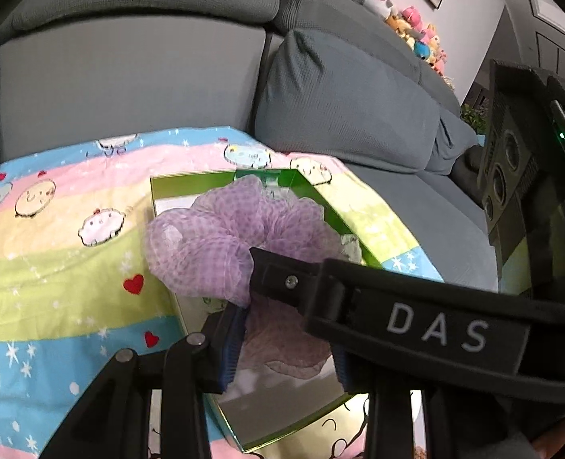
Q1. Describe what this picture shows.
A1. A black gripper marked DAS holds a bunched-up sheer purple fabric over a container, with a grey sofa and a patterned cloth around it.

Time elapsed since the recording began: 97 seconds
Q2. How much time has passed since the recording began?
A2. 97 seconds

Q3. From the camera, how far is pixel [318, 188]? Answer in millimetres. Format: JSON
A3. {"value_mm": 493}

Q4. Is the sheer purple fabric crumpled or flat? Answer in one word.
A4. Crumpled

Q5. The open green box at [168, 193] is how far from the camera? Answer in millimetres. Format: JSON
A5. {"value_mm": 265}

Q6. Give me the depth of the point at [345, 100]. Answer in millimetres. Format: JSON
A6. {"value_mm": 512}

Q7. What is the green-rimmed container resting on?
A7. It is resting on a colourful striped cloth with cartoon faces.

